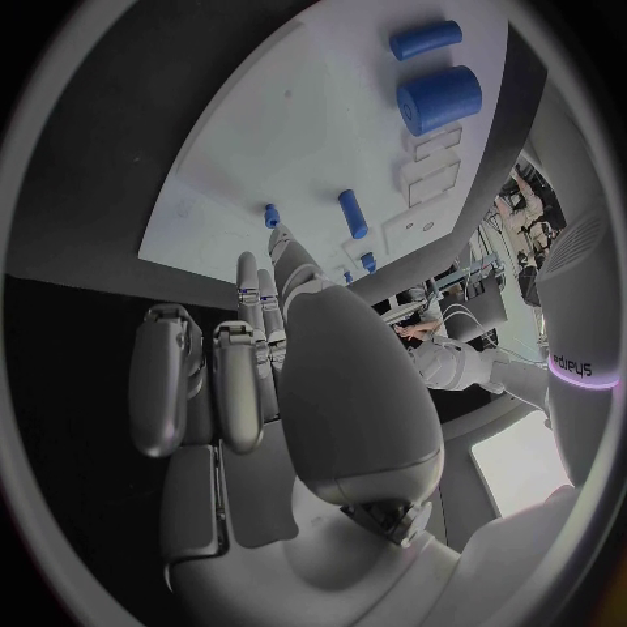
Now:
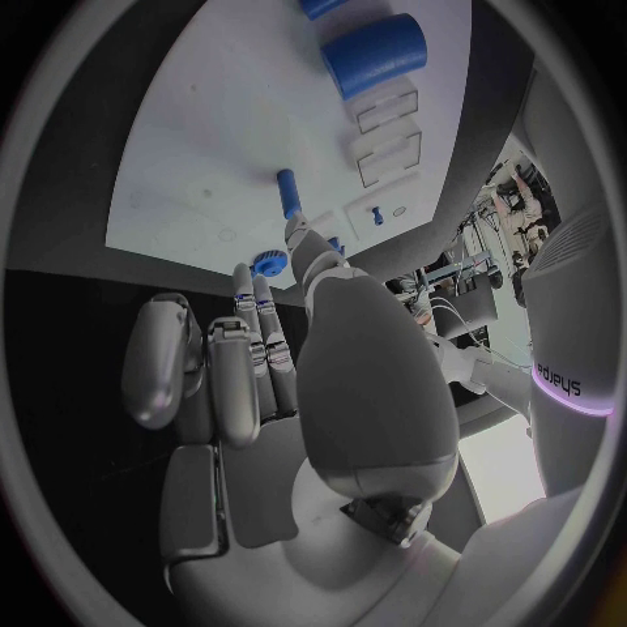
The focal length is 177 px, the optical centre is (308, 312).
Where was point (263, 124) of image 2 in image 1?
[335, 145]
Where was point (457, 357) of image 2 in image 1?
[477, 359]
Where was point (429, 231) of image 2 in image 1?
[446, 242]
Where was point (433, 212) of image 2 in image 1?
[453, 225]
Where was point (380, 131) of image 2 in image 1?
[429, 160]
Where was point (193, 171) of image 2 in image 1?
[258, 182]
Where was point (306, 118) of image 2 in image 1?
[372, 144]
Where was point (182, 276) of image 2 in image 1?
[215, 292]
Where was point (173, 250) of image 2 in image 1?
[213, 264]
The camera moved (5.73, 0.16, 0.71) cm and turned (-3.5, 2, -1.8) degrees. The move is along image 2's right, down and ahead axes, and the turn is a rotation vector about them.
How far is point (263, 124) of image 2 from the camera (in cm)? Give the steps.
Same point in image 1: (335, 145)
Lens distortion: too large to triangulate
Depth ≈ 10.6 cm
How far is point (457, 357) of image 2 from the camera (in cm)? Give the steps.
Same point in image 1: (477, 359)
Lens distortion: too large to triangulate
Depth ≈ 35.4 cm
